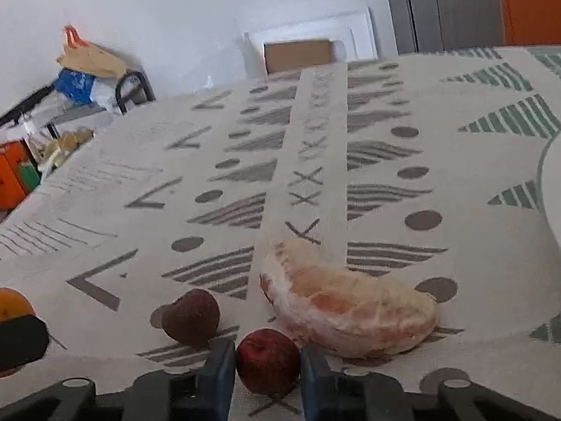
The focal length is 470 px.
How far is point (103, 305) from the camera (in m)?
0.237
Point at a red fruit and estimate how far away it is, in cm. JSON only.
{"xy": [266, 356], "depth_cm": 13.9}
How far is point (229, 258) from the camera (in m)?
0.239
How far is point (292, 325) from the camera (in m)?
0.182
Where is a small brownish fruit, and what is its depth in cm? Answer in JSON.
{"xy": [190, 322], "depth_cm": 19.5}
